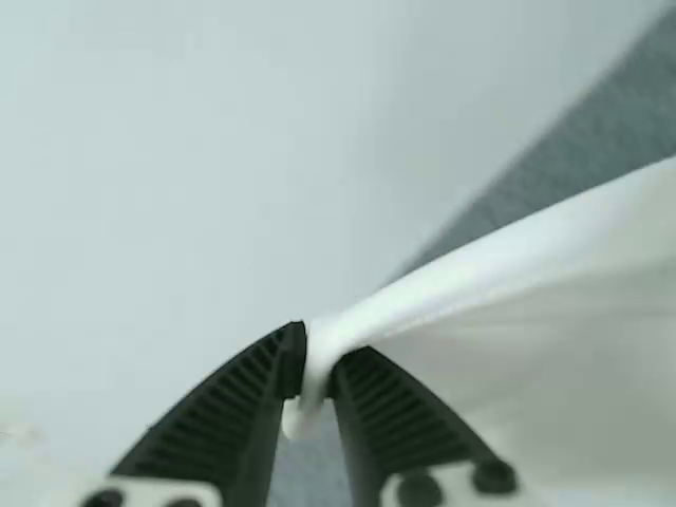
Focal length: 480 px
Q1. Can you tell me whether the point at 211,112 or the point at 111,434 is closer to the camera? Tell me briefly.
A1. Should be the point at 211,112.

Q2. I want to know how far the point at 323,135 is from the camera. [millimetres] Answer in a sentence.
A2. It's roughly 398 millimetres from the lens.

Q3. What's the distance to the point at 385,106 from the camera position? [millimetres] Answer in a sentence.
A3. I'd say 401 millimetres.

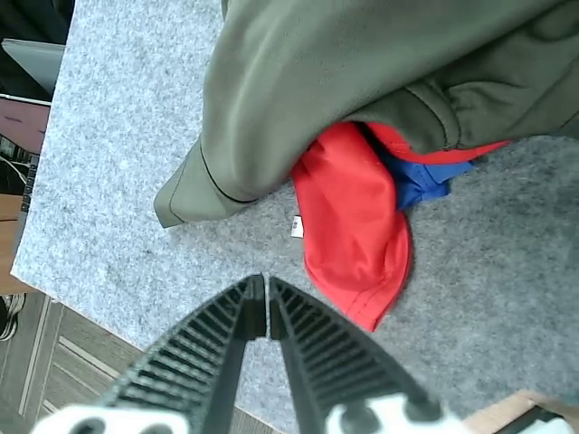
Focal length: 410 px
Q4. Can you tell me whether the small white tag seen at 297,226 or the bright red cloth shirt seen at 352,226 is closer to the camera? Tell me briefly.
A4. Should be the bright red cloth shirt.

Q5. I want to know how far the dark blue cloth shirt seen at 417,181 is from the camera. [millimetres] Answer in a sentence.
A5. It's roughly 220 millimetres from the lens.

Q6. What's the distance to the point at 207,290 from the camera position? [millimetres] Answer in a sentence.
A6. I'd say 300 millimetres.

